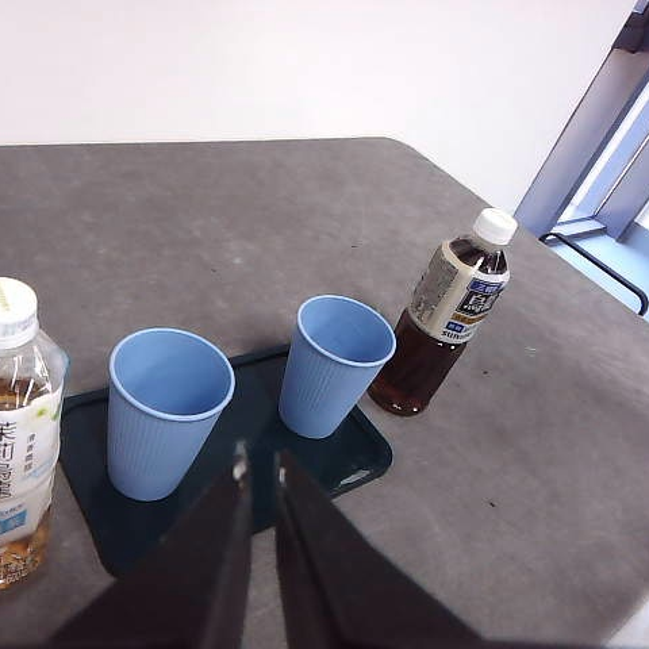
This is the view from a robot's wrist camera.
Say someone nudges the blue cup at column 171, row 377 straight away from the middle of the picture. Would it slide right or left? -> left
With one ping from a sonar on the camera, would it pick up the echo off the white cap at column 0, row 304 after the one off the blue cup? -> no
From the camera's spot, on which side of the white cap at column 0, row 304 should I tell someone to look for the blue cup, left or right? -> right
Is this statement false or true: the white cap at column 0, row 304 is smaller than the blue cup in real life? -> true
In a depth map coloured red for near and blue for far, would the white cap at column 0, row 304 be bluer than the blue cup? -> no
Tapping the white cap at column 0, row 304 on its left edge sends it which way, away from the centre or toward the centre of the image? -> toward the centre
